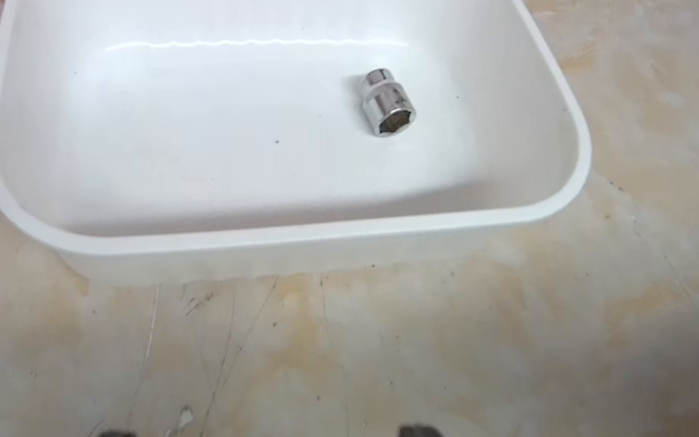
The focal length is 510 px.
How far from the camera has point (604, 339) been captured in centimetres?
27.3

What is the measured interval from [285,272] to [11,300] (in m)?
0.120

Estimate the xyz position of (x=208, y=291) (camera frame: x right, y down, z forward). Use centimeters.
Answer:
(-6.5, 3.1, 23.1)

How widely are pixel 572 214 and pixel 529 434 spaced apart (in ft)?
0.377

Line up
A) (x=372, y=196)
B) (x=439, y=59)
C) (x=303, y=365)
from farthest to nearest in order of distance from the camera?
1. (x=439, y=59)
2. (x=372, y=196)
3. (x=303, y=365)

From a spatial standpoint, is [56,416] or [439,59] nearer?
[56,416]

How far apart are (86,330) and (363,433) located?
0.123m

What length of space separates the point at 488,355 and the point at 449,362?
19 mm

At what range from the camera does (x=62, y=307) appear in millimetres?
210

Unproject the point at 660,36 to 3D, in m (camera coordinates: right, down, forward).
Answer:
(0.215, -0.123, 0.396)

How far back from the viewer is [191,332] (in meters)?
0.221

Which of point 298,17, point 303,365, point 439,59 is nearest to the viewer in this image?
point 303,365

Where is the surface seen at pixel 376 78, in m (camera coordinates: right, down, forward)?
(0.013, -0.073, 0.283)

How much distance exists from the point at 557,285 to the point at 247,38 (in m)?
0.207

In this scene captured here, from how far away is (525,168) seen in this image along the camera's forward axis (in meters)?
0.263

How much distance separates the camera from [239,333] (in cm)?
22.7

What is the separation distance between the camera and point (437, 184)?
285 millimetres

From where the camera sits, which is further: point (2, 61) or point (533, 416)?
point (533, 416)

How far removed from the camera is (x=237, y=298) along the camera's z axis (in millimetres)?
233

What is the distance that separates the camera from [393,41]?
1.051ft

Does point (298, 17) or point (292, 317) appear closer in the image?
point (292, 317)

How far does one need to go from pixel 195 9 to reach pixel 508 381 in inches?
9.26

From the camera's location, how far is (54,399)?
0.641ft
